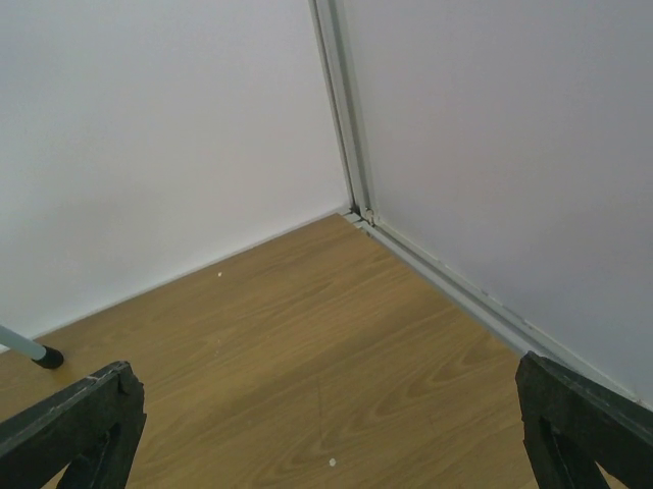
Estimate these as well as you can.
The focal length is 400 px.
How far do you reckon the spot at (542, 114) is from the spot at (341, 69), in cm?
28.4 centimeters
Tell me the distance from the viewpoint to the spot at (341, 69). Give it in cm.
47.6 centimeters
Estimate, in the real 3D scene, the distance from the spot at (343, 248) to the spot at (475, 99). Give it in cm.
22.9 centimeters
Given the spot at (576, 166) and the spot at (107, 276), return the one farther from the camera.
The spot at (107, 276)
